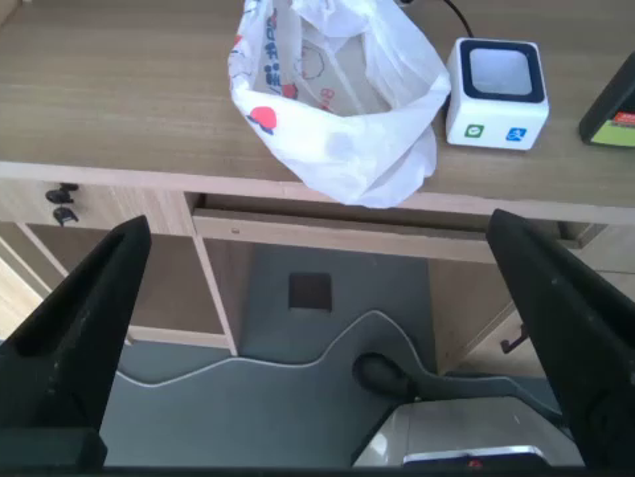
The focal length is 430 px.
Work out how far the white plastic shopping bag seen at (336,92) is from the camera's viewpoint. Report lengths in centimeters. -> 55.6
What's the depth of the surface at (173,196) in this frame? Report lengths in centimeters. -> 52.2
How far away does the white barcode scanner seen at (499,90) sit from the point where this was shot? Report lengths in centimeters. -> 48.9
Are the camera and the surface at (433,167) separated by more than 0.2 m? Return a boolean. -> True
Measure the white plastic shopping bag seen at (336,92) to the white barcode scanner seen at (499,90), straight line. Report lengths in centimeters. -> 18.5
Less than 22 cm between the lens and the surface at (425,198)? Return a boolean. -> False
